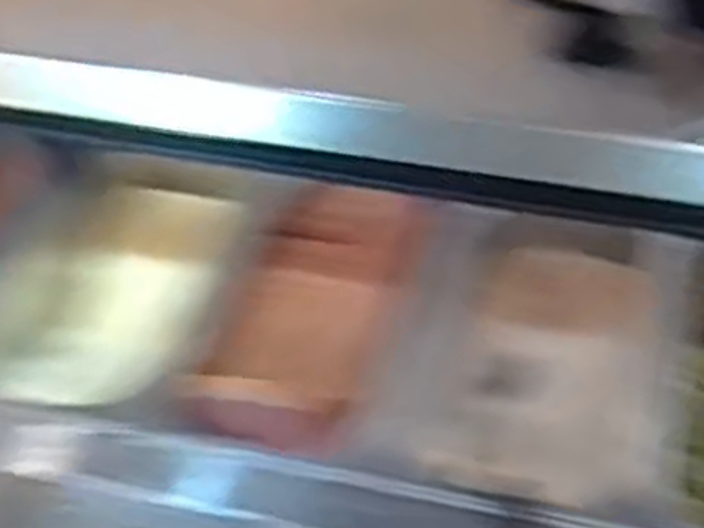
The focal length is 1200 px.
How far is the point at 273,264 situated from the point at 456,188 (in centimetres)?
34.1

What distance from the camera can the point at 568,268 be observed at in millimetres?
1017

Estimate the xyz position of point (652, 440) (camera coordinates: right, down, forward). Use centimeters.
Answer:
(21.2, 12.4, 85.3)

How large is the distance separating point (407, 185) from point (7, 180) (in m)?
0.549

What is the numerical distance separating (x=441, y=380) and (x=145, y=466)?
0.223 metres

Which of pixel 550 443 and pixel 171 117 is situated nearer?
pixel 171 117

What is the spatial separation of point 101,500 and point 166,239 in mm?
328

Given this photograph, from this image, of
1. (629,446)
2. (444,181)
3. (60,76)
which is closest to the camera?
(444,181)

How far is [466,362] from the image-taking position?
0.965 m

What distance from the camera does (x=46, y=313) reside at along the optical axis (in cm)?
104.9

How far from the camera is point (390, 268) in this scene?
982mm

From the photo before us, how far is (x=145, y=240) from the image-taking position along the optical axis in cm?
113.5

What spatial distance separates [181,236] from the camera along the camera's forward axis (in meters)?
1.131

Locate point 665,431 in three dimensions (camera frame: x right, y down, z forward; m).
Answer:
(0.223, 0.119, 0.859)

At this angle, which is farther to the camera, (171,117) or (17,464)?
(17,464)

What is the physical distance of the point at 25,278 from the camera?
1.060 meters

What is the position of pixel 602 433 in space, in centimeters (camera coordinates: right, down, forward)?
(17.7, 11.8, 85.1)

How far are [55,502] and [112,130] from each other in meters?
0.280

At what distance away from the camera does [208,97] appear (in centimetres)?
73.6

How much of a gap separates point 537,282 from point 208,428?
31.6 cm

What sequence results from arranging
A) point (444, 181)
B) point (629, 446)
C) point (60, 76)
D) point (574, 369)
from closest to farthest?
point (444, 181) → point (60, 76) → point (629, 446) → point (574, 369)

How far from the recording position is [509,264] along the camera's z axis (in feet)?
3.430

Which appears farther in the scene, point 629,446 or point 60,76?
point 629,446
